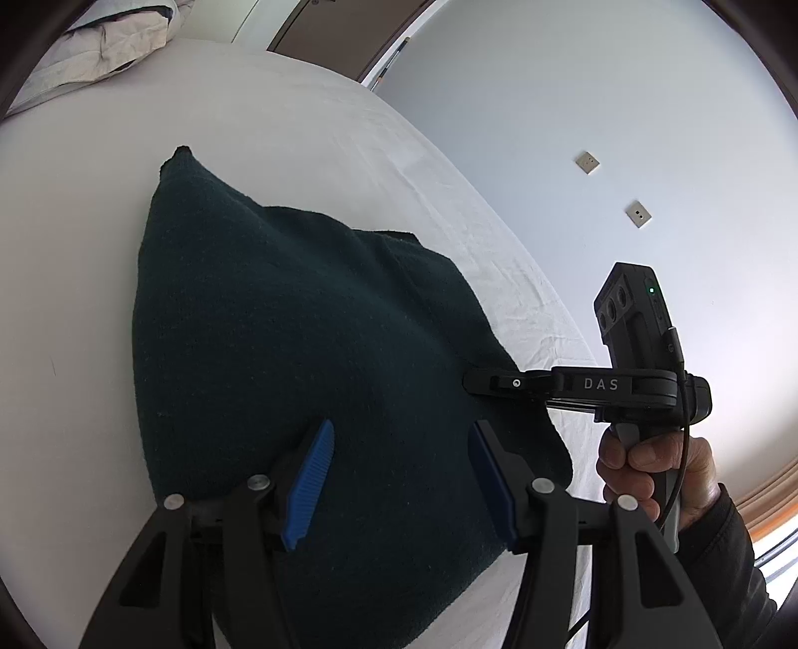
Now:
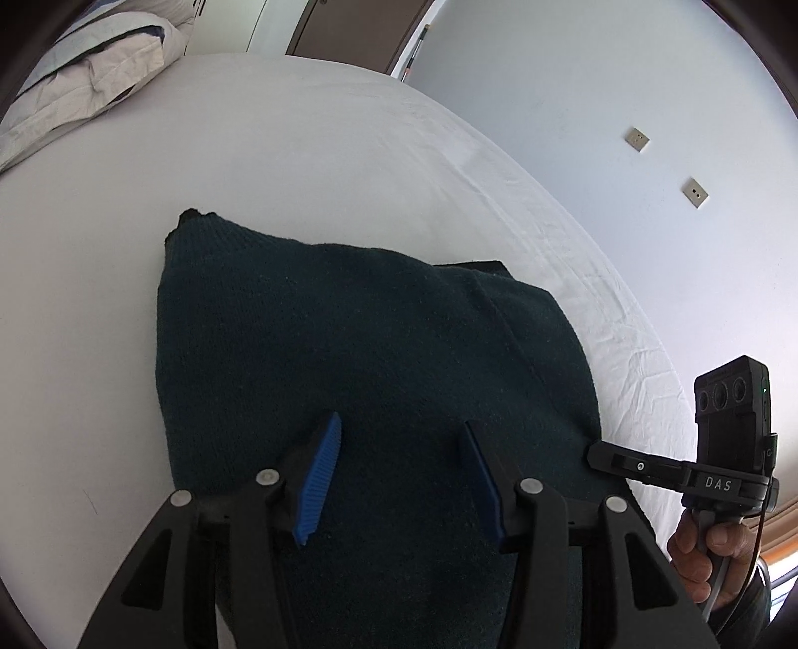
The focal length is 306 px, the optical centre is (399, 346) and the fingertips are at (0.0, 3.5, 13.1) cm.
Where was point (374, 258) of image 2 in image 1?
[306, 218]
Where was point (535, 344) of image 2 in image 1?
[432, 291]
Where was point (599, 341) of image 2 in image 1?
[509, 318]
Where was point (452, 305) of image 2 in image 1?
[363, 257]
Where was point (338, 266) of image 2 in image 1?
[279, 222]
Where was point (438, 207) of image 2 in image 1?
[374, 197]
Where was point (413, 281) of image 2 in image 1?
[335, 237]
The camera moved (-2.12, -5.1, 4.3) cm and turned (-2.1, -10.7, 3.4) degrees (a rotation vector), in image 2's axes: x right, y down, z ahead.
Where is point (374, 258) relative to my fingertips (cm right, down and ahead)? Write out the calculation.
Match in image 1: (306, 218)
Lens distortion: too large to triangulate
Depth by eye: about 15.7 cm
Right of the camera = (x - centre x) * depth / focal length = (374 - 399) * 15.7 / 306 = -1.3 cm
Down from the camera = (y - centre y) * depth / focal length = (258 - 346) * 15.7 / 306 = -4.5 cm
Offset = (right, down, depth) - fingertips = (-1.3, -4.5, 15.7) - (0.0, 3.5, 13.1) = (-1.3, -8.0, 2.6) cm
Between the fingers? no
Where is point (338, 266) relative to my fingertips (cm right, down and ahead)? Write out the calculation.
Match in image 1: (279, 222)
Lens distortion: too large to triangulate
Depth by eye: about 14.7 cm
Right of the camera: about -3.0 cm
Down from the camera: about -4.0 cm
Offset = (right, down, depth) - fingertips = (-3.0, -4.0, 14.7) - (0.0, 3.5, 13.1) = (-3.0, -7.5, 1.6) cm
Between the fingers? no
